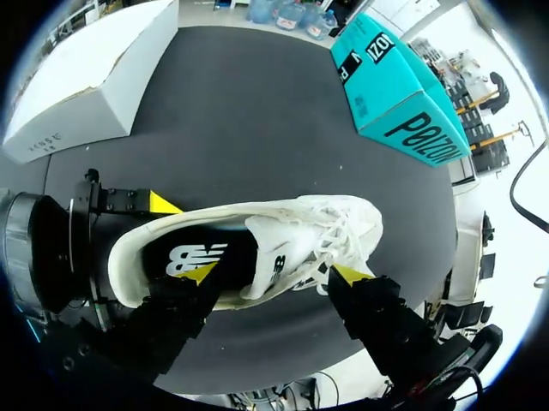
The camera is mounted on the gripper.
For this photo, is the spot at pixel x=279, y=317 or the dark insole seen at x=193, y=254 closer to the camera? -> the dark insole seen at x=193, y=254
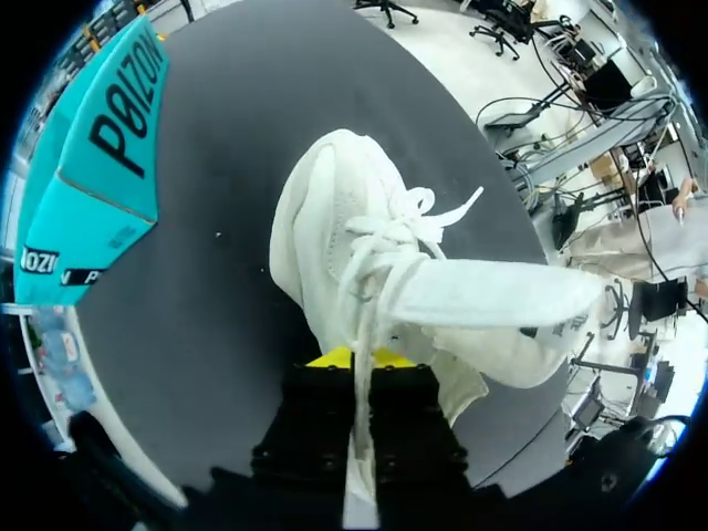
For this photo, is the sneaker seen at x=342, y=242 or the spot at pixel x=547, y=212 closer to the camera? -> the sneaker seen at x=342, y=242
